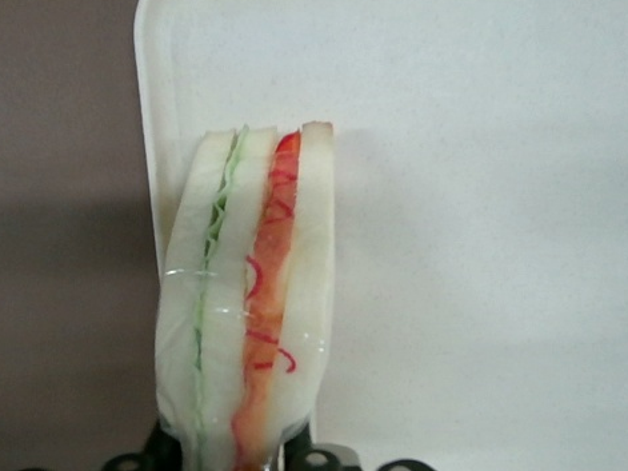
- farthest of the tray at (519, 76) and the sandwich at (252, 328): The tray.
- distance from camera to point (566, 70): 0.202 meters.
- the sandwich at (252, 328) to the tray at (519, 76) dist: 0.145 meters.
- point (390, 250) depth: 0.211 meters.
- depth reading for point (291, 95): 0.202 meters.
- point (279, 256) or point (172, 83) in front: Point (279, 256).
